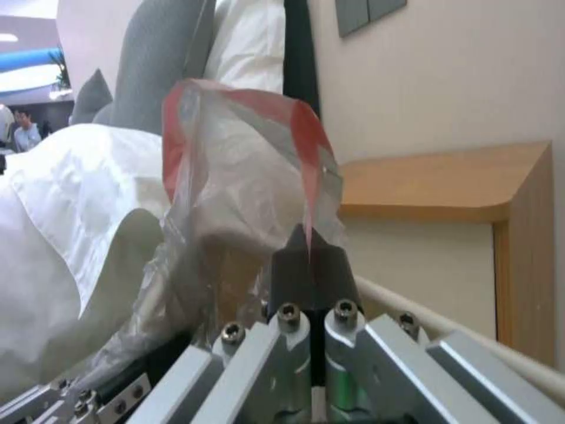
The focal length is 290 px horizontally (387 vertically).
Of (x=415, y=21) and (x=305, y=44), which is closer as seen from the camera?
(x=415, y=21)

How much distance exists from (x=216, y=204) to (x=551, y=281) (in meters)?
0.63

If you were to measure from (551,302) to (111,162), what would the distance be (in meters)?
0.73

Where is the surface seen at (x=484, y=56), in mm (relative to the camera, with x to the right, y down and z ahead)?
(380, -223, 534)

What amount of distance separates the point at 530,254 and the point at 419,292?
15.3cm

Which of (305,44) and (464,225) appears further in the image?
(305,44)

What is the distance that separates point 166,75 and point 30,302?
0.43m

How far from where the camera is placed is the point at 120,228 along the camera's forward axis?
0.31 m

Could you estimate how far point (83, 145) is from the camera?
14.74 inches

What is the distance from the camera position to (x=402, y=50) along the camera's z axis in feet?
2.09

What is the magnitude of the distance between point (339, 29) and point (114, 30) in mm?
1749

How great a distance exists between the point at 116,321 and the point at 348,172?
18.72 inches

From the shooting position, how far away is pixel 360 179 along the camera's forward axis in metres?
0.53

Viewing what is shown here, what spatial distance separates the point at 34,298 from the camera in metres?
0.35

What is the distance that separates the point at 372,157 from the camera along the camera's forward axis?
75.1 centimetres

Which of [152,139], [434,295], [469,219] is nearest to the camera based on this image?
[469,219]

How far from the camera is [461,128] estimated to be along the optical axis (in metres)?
0.59

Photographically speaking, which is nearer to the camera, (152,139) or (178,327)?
(178,327)

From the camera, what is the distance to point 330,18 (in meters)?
0.75

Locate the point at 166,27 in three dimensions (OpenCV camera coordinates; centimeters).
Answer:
(-26.3, -31.8, 64.7)

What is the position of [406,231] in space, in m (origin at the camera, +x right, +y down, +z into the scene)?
(0.152, 0.016, 0.350)

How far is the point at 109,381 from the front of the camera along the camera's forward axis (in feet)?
0.52

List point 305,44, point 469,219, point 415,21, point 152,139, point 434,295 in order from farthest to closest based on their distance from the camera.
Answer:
point 305,44, point 415,21, point 152,139, point 434,295, point 469,219
